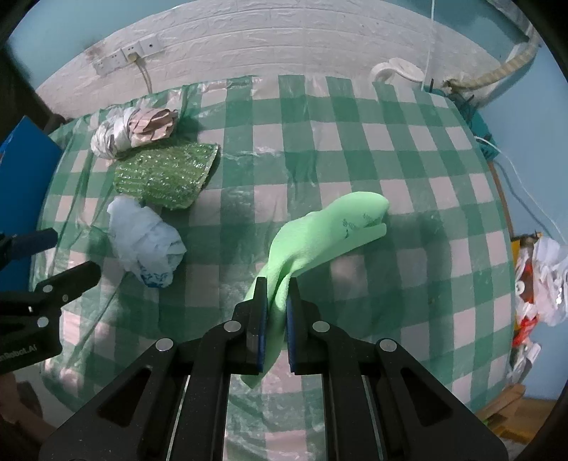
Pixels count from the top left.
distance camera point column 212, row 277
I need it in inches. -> 6.6in
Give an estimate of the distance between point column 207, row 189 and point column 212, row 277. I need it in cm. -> 7.9cm
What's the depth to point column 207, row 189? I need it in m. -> 0.192m
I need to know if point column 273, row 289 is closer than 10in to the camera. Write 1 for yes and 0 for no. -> 1
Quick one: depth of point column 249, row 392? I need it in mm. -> 131mm
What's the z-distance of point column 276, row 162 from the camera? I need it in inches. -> 7.7in
